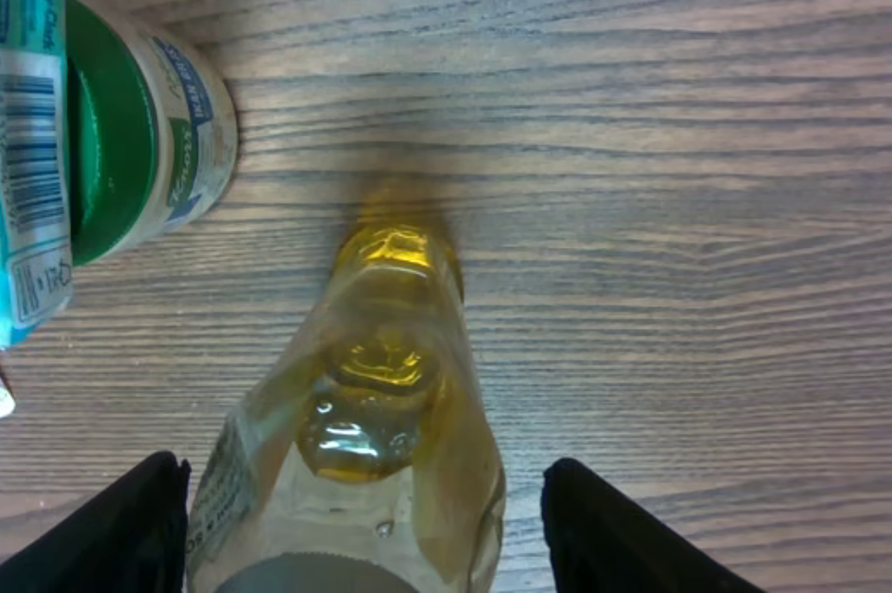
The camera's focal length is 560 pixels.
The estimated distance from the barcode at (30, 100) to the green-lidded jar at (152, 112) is 3 centimeters.
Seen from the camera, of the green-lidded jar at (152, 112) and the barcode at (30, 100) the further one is the green-lidded jar.
